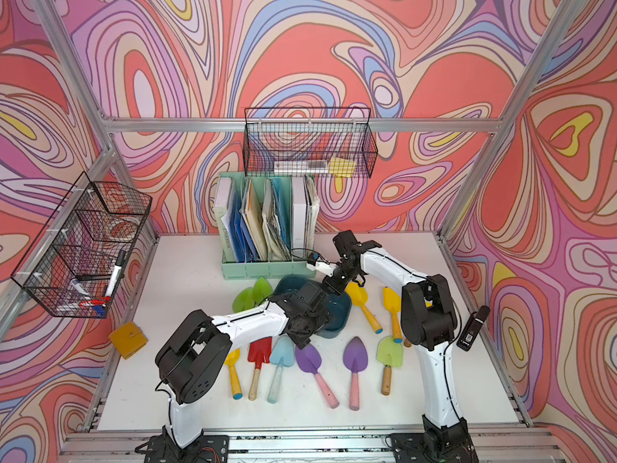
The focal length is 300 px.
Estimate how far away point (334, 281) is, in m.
0.925
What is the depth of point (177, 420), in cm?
56.8
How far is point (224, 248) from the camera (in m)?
1.057
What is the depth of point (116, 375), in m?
0.881
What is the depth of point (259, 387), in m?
0.852
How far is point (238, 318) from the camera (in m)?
0.557
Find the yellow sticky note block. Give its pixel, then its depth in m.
(129, 338), 0.940 m
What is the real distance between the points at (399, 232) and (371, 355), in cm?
58.4
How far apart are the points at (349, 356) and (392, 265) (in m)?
0.354
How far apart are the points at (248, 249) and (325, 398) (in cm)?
51.3
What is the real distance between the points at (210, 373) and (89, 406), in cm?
62.6
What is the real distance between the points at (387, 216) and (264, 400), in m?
0.821
